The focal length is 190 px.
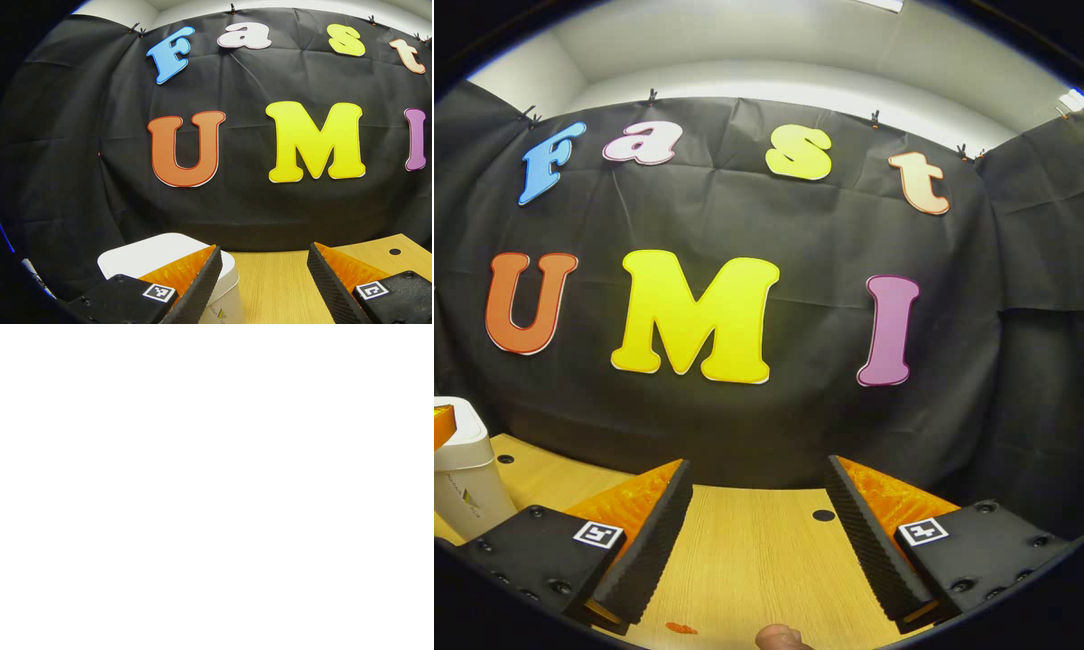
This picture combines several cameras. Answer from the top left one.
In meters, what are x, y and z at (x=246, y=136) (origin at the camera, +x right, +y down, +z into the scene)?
(0.098, -0.095, 0.583)

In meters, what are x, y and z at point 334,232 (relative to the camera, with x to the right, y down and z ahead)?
(0.408, 0.288, 0.503)

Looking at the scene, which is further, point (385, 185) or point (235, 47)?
point (235, 47)

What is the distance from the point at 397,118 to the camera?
0.423 m

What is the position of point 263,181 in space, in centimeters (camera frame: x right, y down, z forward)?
(14.8, 6.7, 55.7)

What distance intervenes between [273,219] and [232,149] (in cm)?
29.3

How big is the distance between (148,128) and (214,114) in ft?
0.885

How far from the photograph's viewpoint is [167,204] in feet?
2.090

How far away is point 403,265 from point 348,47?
1043 mm

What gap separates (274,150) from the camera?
21.87 inches

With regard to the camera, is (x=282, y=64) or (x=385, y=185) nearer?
(x=385, y=185)

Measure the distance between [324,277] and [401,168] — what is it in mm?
708

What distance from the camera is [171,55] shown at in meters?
0.693

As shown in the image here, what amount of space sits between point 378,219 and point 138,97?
1.138 meters

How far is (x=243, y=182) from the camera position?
574 millimetres

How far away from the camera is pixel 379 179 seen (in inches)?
17.58

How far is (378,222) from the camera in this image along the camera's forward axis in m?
0.444

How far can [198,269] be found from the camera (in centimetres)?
10.9

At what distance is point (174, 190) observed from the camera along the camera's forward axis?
0.630 meters

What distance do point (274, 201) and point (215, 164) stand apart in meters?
0.238
